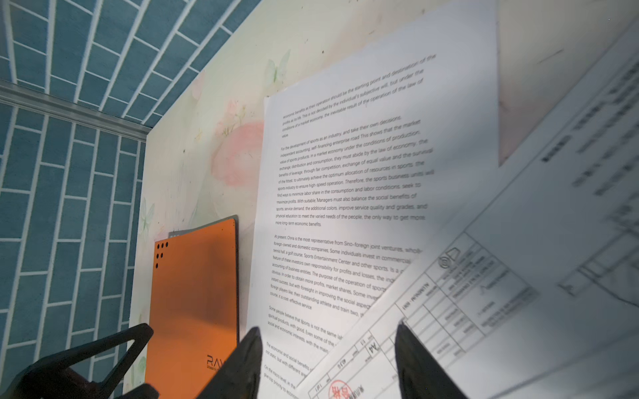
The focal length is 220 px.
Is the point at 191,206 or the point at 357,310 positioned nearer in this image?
the point at 357,310

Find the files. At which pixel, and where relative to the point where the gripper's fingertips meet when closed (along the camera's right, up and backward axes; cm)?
(345, 193), offset (1.8, 6.1, -8.0)

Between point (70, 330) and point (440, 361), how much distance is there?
733mm

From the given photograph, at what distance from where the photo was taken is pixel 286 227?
0.696ft

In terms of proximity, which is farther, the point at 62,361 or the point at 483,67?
the point at 62,361

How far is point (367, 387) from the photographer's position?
14.7 centimetres

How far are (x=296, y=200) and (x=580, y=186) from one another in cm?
17.6

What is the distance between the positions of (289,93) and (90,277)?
637mm

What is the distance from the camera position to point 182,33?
1.198 feet

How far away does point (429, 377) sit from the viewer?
0.06 m

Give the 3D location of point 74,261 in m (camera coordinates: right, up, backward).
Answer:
(-0.562, -0.111, -0.501)

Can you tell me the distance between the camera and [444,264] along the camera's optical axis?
12.7cm

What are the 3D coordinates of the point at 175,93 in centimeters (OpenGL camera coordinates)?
(-33.2, 24.0, -49.8)

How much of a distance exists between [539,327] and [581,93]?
0.332 ft

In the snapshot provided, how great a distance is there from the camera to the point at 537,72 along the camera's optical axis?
11.1 cm

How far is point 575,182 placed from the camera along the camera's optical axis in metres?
0.10

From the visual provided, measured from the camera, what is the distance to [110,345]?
20.1cm

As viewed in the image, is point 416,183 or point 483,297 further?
point 416,183
